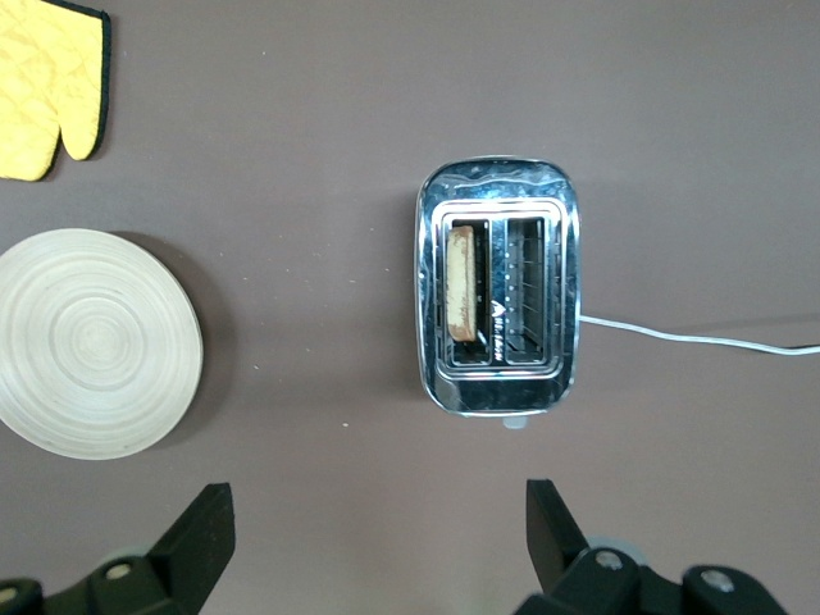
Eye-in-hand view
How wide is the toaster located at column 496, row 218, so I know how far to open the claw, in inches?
I'd estimate 6 inches.

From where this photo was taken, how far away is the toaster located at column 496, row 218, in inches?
Around 18 inches.

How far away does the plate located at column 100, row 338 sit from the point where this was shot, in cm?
Roughly 66 centimetres.

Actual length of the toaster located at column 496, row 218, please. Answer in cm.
It's about 25 centimetres long.

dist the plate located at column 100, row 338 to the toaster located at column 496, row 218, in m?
Somewhere around 0.54 metres.

